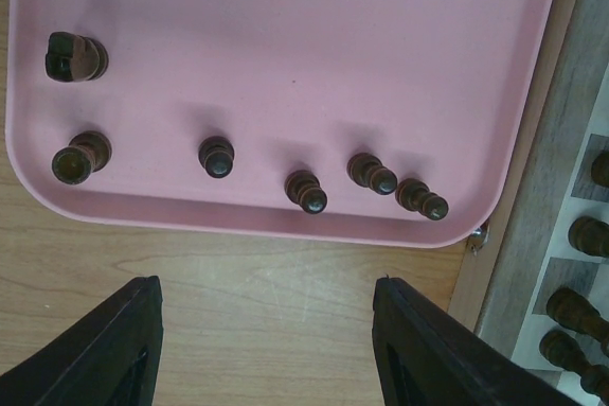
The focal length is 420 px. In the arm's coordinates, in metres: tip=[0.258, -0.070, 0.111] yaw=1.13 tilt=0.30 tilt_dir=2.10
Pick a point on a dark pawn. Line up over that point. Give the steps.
Dark pawn: at (304, 191)
Spot straight below the gripper: (232, 190)
Error right in the picture: about 0.028 m
Error up in the picture: about 0.003 m
Picture right, in the arm's axes = (cos(yaw), sin(yaw)) = (cos(1.13), sin(1.13)) = (0.427, 0.904)
Picture up, in the arm's axes = (-sin(yaw), cos(yaw)) = (-0.904, 0.427)
Move = error right * picture right + error up * picture up = 0.028 * (0.427, 0.904) + 0.003 * (-0.904, 0.427) = (0.009, 0.027) m
New position = tip + move = (0.258, -0.070) + (0.009, 0.027) = (0.267, -0.043) m
Length of the move = sqrt(0.009^2 + 0.027^2) = 0.028 m
Lined up before moving (within 0.02 m)? 0.028 >= 0.02, so no
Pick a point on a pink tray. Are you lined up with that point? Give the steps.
Pink tray: at (318, 30)
Spot straight below the gripper: (232, 190)
Error right in the picture: about 0.038 m
Error up in the picture: about 0.071 m
Picture right, in the arm's axes = (cos(yaw), sin(yaw)) = (cos(1.13), sin(1.13)) = (0.427, 0.904)
Picture up, in the arm's axes = (-sin(yaw), cos(yaw)) = (-0.904, 0.427)
Move = error right * picture right + error up * picture up = 0.038 * (0.427, 0.904) + 0.071 * (-0.904, 0.427) = (-0.048, 0.065) m
New position = tip + move = (0.258, -0.070) + (-0.048, 0.065) = (0.210, -0.005) m
Length of the move = sqrt((-0.048)^2 + 0.065^2) = 0.081 m
Lined up (within 0.02 m)? 0.081 >= 0.02, so no
